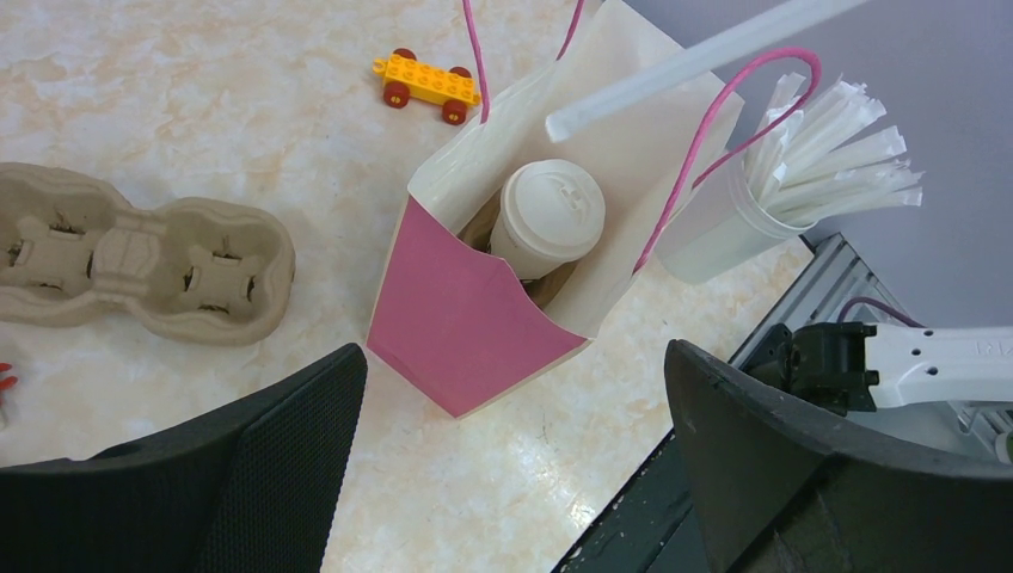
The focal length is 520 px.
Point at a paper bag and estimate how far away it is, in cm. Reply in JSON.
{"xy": [462, 333], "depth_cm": 30.6}
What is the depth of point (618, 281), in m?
0.28
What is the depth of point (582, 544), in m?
0.47
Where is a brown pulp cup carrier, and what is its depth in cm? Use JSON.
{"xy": [188, 263], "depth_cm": 40.2}
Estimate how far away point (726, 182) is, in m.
0.51
